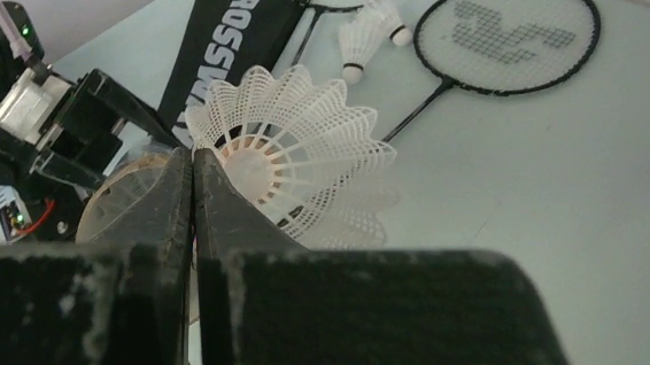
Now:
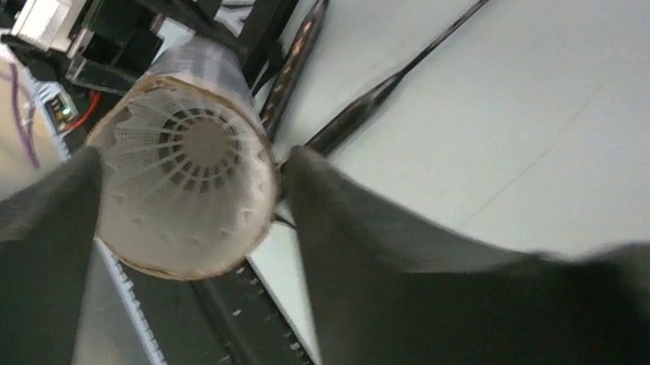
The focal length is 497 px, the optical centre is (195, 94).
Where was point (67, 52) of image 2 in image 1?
[36, 145]
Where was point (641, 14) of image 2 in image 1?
[525, 141]
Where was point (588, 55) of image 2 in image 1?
[488, 174]
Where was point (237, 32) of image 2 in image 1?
[188, 145]
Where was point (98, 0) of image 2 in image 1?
[71, 100]
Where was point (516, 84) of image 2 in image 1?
[431, 198]
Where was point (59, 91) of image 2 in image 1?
[14, 198]
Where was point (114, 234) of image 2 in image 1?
hidden
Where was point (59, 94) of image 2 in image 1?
[13, 201]
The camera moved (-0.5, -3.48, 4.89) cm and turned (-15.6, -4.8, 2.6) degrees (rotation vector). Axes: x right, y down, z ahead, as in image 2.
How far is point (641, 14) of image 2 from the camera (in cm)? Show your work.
In image 1: (525, 141)
Lens distortion: too large to triangulate
Depth by eye ≈ 45.6 cm
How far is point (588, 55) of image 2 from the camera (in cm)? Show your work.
In image 1: (488, 174)
Lens distortion: too large to triangulate
Depth by eye ≈ 45.8 cm
